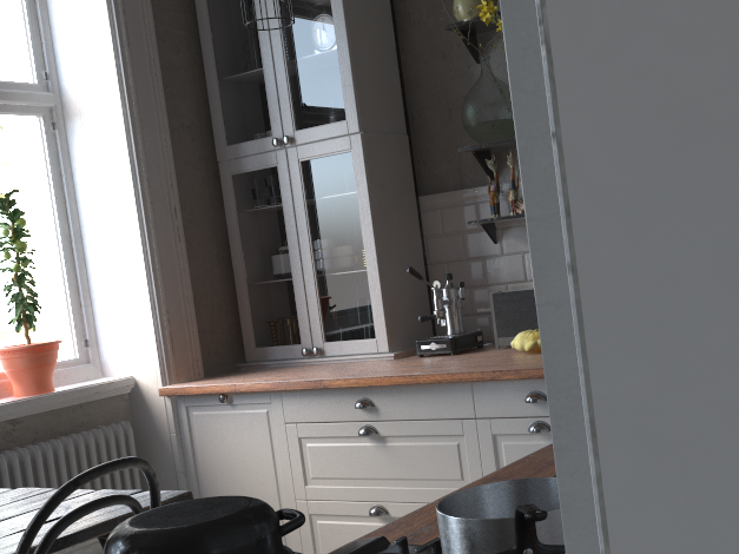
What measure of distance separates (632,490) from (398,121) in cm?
413

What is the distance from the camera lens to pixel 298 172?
14.7ft

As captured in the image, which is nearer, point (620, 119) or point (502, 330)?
point (620, 119)

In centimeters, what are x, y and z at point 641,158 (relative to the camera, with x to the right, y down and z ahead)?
(11, -5, 43)

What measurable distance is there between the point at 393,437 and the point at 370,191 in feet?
3.51

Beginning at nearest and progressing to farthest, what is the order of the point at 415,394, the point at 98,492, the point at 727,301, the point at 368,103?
the point at 727,301 → the point at 98,492 → the point at 415,394 → the point at 368,103

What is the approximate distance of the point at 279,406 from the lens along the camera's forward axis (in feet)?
13.3

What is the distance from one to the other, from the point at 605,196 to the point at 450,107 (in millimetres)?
4109

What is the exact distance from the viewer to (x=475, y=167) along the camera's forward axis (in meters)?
4.43

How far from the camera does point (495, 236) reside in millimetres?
4344

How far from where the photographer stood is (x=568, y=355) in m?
0.51

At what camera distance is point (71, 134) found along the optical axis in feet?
15.2

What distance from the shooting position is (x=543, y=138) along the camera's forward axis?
0.51 m

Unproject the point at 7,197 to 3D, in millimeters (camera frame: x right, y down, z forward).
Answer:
(-1414, -309, 4282)

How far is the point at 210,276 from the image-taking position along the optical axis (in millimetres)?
4737

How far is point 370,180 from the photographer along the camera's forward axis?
4291 millimetres

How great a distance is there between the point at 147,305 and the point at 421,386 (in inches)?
54.6

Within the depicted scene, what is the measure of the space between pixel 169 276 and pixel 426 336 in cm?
111

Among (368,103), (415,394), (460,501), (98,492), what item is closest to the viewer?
(460,501)

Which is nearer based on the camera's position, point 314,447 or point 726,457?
point 726,457

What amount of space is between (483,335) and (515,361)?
835 millimetres

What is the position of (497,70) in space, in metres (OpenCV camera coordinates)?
(0.53, -0.86, 4.33)

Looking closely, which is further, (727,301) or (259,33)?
(259,33)
